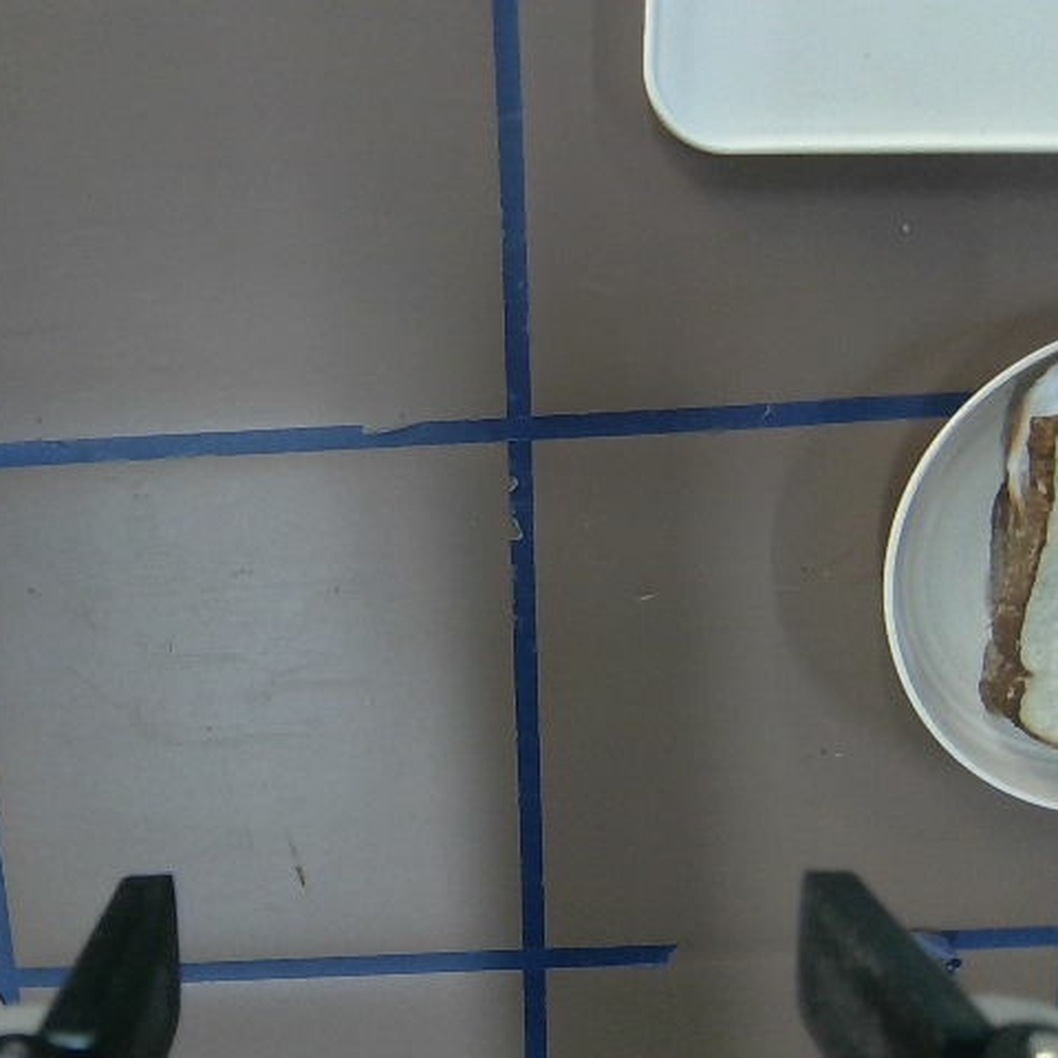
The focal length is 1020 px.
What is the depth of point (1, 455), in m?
0.425
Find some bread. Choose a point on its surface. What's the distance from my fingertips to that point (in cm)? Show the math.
Where the fingertips would meet: at (479, 899), depth ≈ 16.0 cm
Bread: at (1043, 651), depth ≈ 40.6 cm
Ahead = object depth − fingertip depth = 40.6 − 16.0 = 24.6 cm
Right of the fingertips ≈ 24.4 cm
Down from the fingertips ≈ -1.0 cm
Total distance = √(ahead² + right² + down²) = √(24.6² + 24.4² + (-1.0)²) = 34.7 cm
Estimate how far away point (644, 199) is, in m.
0.403
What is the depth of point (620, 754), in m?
0.444
